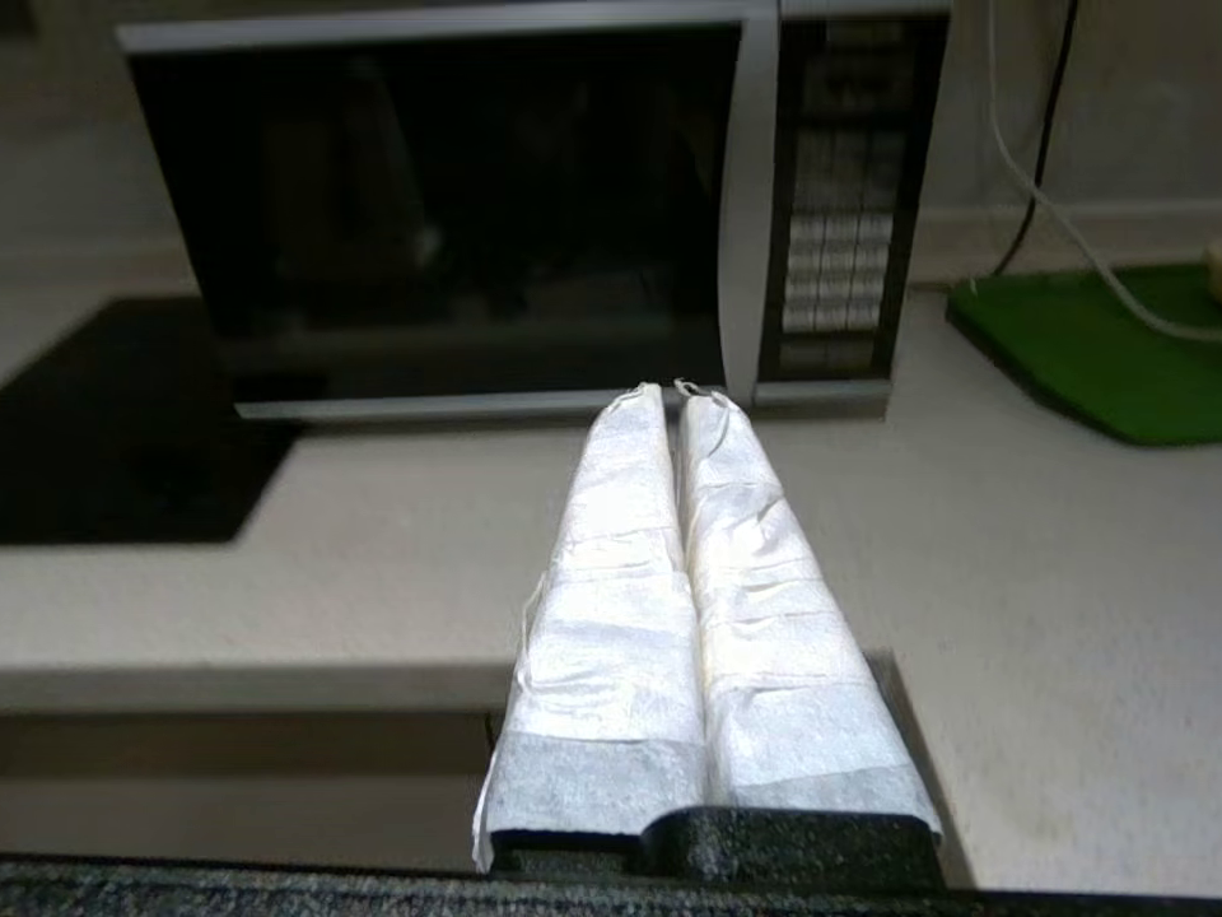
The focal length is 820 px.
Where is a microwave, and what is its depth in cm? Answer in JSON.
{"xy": [539, 201], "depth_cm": 52.1}
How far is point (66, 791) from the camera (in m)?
0.55
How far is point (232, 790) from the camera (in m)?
0.54
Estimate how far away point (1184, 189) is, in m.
0.88
